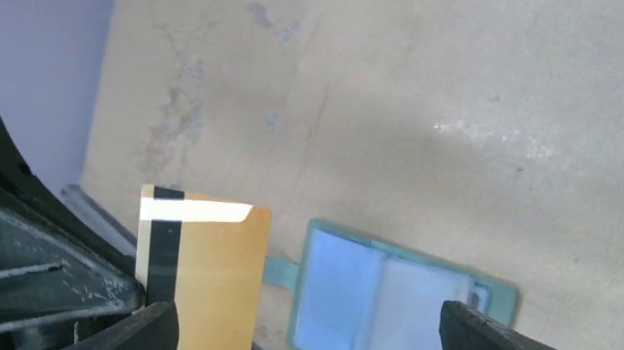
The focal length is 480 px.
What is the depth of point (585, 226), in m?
0.24
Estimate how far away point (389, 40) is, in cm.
32.3
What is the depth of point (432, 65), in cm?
30.0
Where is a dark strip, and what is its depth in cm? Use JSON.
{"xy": [166, 230], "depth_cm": 19.1}
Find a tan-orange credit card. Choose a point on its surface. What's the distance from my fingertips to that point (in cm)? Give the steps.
Where the fingertips would meet: pixel (307, 316), depth ≈ 14.8 cm
Tan-orange credit card: pixel (202, 243), depth ≈ 19.0 cm
Ahead = object depth − fingertip depth = 19.0 − 14.8 = 4.2 cm
Right of the fingertips ≈ -4.2 cm
Down from the fingertips ≈ -2.1 cm
Total distance = √(ahead² + right² + down²) = √(4.2² + (-4.2)² + (-2.1)²) = 6.3 cm
